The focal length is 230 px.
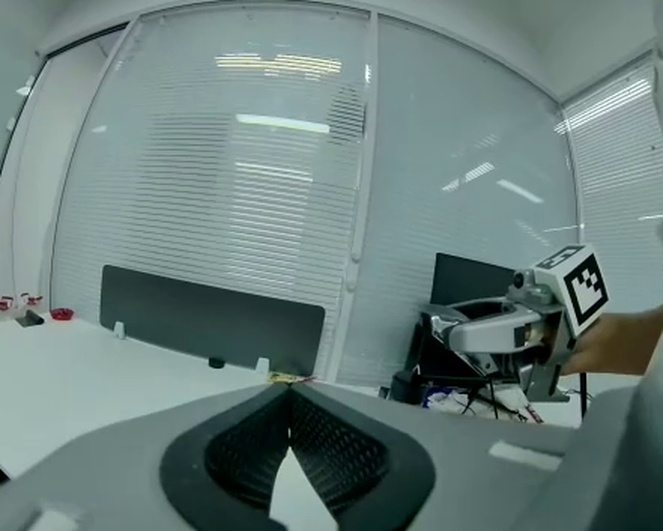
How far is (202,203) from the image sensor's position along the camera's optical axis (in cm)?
68.7

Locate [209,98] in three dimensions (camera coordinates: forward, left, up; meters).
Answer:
(0.699, 0.452, 0.676)

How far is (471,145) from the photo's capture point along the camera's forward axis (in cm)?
86.2

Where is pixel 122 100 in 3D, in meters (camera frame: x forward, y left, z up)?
(0.621, 0.898, 0.780)

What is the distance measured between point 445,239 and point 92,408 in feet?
3.73

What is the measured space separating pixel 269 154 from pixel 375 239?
0.47 metres

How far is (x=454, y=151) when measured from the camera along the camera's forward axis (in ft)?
2.77

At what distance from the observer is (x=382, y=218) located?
78.6 centimetres

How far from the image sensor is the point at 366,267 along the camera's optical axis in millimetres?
771

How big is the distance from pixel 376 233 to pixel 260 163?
1.540ft

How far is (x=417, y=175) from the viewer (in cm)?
81.3

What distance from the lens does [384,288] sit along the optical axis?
779 millimetres

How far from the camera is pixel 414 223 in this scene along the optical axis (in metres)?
0.80

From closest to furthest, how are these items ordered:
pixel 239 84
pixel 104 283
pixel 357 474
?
pixel 357 474 → pixel 104 283 → pixel 239 84

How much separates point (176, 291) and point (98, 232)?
463 millimetres

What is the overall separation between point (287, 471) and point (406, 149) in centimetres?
100.9

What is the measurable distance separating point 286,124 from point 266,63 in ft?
1.10

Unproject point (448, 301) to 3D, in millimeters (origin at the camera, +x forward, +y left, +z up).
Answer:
(653, -350, -104)

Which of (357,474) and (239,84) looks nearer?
(357,474)

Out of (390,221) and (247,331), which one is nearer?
(247,331)

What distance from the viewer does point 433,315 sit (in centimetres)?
23.7

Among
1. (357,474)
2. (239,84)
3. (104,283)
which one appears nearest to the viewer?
(357,474)
